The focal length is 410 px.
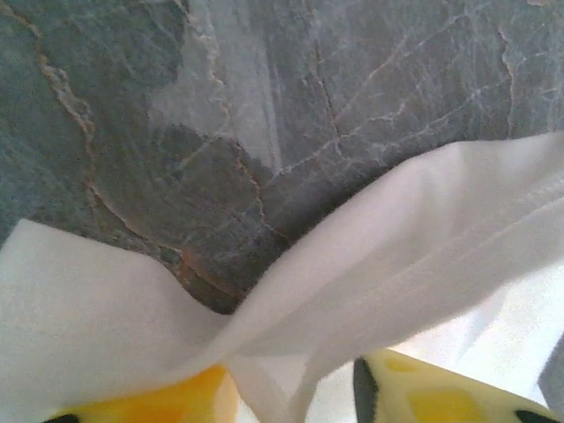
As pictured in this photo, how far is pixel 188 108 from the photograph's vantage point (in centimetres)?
8.2

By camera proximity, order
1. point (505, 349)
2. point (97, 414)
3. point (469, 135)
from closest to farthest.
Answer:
point (97, 414)
point (469, 135)
point (505, 349)

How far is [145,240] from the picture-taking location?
0.291ft

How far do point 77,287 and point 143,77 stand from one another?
0.04 metres

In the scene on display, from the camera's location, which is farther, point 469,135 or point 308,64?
point 469,135

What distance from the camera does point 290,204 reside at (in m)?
0.10

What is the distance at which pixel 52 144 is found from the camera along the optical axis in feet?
0.25

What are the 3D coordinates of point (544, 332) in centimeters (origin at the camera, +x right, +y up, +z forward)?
(10.9, -5.0, 16.3)

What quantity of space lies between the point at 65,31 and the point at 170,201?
0.119 feet

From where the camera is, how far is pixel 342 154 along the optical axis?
0.10m

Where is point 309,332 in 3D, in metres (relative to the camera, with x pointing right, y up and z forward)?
(0.007, -0.032, 0.107)

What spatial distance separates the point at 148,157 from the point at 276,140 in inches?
1.09

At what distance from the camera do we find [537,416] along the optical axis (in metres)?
0.06

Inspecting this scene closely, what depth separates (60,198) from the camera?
7.9 cm

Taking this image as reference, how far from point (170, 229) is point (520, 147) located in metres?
0.10

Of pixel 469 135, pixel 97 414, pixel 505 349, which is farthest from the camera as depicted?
pixel 505 349

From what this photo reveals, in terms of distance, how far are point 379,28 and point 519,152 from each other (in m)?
0.06

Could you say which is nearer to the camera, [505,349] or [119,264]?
[119,264]

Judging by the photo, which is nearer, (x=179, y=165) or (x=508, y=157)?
(x=179, y=165)

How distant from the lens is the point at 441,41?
97 millimetres

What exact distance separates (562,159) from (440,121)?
0.174 ft

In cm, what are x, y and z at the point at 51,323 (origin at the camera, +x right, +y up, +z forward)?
(-4.8, -2.3, 8.5)

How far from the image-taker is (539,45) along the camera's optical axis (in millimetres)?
109
